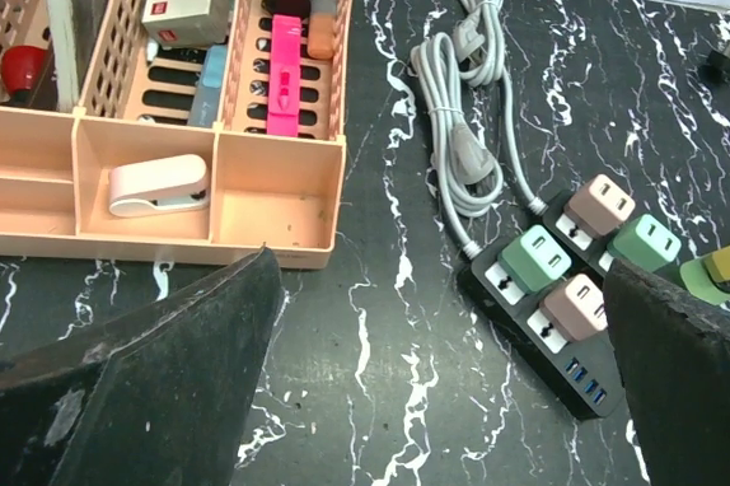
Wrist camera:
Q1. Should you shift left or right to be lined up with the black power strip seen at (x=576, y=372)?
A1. Right, judging by the image.

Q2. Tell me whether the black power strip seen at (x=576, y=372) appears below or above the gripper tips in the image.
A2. The black power strip seen at (x=576, y=372) appears below the gripper tips in the image.

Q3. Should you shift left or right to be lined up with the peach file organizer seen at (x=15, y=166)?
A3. Left, judging by the image.

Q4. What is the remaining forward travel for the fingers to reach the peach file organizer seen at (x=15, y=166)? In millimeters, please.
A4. About 167 millimeters.

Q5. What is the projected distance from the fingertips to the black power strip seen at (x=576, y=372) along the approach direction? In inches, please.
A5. Approximately 3 inches.

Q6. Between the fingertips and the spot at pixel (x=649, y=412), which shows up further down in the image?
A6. The spot at pixel (x=649, y=412) is further down in the image.

